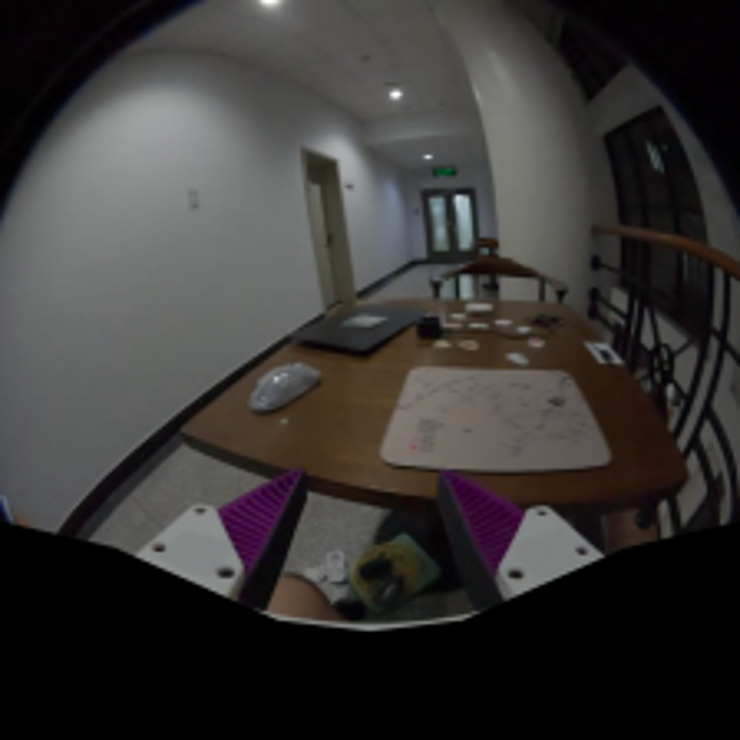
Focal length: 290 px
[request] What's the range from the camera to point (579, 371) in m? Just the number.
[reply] 0.36
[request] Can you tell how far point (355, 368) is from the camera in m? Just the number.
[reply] 0.46
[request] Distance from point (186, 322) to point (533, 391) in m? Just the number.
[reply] 1.84
